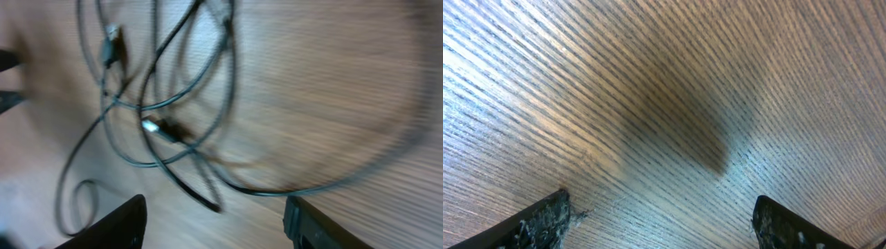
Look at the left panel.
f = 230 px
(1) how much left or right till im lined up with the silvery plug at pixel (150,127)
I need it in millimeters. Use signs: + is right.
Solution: -56
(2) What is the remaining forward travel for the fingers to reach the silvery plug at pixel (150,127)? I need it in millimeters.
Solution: 91
